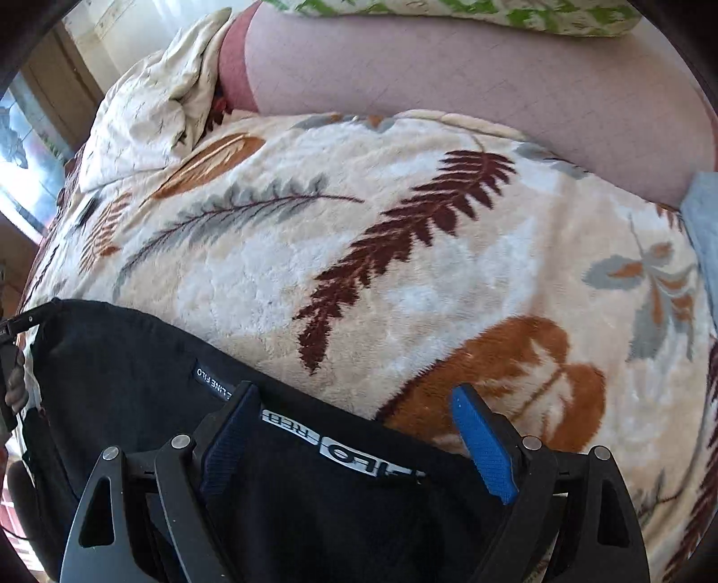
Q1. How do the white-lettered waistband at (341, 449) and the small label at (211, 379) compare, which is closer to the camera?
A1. The white-lettered waistband.

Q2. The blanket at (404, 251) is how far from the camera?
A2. Around 160 millimeters.

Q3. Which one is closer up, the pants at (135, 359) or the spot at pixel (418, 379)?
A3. The spot at pixel (418, 379).

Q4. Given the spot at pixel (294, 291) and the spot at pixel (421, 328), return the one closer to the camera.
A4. The spot at pixel (421, 328).

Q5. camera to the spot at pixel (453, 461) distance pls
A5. Around 96 millimeters.

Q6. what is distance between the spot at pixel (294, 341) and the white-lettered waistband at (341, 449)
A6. Around 65 millimeters.

